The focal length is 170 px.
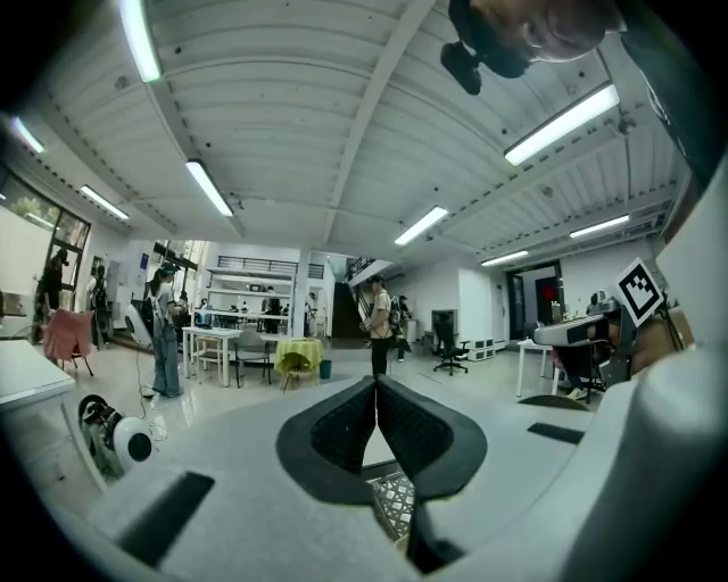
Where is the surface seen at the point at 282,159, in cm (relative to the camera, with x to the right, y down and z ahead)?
(-100.6, -154.1, 159.6)

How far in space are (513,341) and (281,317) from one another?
6.348m

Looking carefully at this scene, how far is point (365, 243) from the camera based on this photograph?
402.8 centimetres

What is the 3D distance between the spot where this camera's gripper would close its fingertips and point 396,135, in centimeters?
204.4

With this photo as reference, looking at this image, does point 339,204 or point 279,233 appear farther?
point 279,233

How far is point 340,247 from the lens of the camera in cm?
392.7

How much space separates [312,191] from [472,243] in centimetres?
357.2

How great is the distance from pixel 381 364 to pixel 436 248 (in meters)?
2.976

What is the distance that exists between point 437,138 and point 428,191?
0.862m

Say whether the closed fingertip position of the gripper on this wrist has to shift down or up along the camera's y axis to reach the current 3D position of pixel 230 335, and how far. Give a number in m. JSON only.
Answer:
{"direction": "down", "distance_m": 0.566}

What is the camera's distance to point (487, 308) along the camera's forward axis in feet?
13.641

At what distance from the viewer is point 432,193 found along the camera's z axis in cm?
218.9

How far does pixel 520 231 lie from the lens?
2804 millimetres

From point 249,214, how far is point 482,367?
5.466 metres

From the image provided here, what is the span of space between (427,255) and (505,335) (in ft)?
11.690

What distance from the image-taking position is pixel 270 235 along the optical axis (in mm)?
3396

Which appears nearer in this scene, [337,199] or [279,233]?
[337,199]

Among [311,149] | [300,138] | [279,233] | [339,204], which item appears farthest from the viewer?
[279,233]

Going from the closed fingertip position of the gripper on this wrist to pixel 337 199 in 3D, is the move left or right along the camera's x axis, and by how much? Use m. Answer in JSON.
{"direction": "left", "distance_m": 0.442}

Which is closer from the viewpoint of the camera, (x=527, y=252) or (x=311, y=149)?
(x=311, y=149)

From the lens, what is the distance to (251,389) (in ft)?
6.034

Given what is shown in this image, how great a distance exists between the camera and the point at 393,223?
284.3 cm

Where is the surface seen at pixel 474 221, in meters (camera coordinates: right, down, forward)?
(1.942, -1.292, 2.741)

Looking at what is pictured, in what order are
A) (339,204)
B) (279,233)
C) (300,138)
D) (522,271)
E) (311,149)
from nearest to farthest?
(300,138) → (311,149) → (339,204) → (279,233) → (522,271)

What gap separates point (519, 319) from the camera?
14.657 ft

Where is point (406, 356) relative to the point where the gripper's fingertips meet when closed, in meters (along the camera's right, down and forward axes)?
(0.956, 1.615, 4.079)

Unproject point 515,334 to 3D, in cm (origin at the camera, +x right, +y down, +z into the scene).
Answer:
(464.5, 137.9, 439.0)
